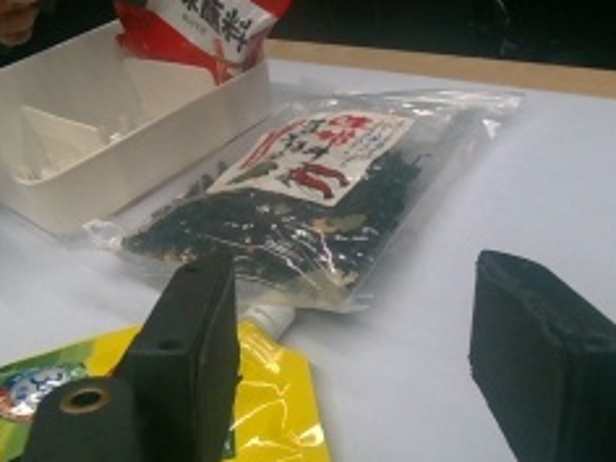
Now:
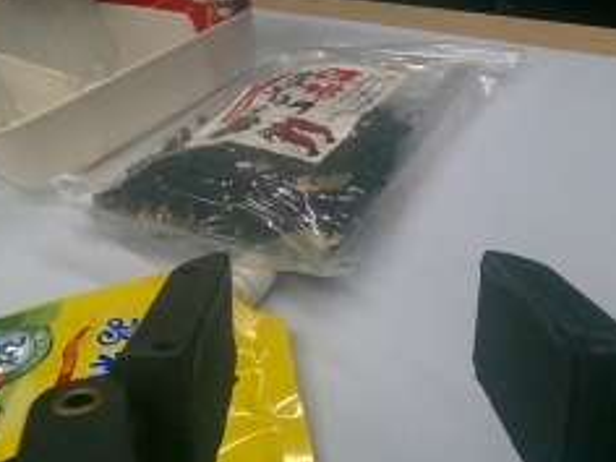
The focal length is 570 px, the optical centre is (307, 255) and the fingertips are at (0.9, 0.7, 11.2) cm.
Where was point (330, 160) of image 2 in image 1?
[344, 203]
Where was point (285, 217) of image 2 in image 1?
[304, 257]
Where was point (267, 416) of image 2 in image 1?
[291, 444]
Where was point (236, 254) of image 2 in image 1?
[257, 291]
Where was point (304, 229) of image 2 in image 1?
[321, 268]
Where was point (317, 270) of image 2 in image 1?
[334, 306]
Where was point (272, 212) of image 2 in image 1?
[291, 253]
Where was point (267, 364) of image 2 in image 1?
[290, 395]
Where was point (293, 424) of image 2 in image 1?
[315, 452]
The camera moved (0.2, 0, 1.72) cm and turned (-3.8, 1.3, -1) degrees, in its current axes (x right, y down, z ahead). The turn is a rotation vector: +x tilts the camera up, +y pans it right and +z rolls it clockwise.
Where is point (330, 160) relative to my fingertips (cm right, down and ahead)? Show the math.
Same point in image 1: (344, 203)
Lens distortion: small
With the camera's turn undone = (344, 203) rotated by (3.8, -1.3, 1) degrees = (333, 165)
Disparity in y = 165 - 160 = 5 px, too small to triangulate
Depth by eye ≈ 29.1 cm
Right of the camera = (x - centre x) * depth / focal length = (330 - 307) * 29.1 / 570 = 1.2 cm
Down from the camera = (y - centre y) * depth / focal length = (160 - 255) * 29.1 / 570 = -4.8 cm
From the fingertips = (right, down, depth) - fingertips = (1.2, -4.8, 29.1) - (0.9, 0.7, 11.2) = (0.3, -5.5, 17.9) cm
Is that point where the fingertips would close? no
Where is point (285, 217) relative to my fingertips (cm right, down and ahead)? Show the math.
Same point in image 1: (304, 257)
Lens distortion: small
With the camera's turn undone = (304, 257) rotated by (3.8, -1.3, 1) degrees = (291, 219)
Disparity in x = 291 - 285 = 6 px, too small to triangulate
Depth by eye ≈ 26.4 cm
Right of the camera = (x - centre x) * depth / focal length = (285 - 307) * 26.4 / 570 = -1.0 cm
Down from the camera = (y - centre y) * depth / focal length = (217 - 255) * 26.4 / 570 = -1.8 cm
From the fingertips = (right, down, depth) - fingertips = (-1.0, -1.8, 26.4) - (0.9, 0.7, 11.2) = (-1.9, -2.5, 15.2) cm
Is that point where the fingertips would close? no
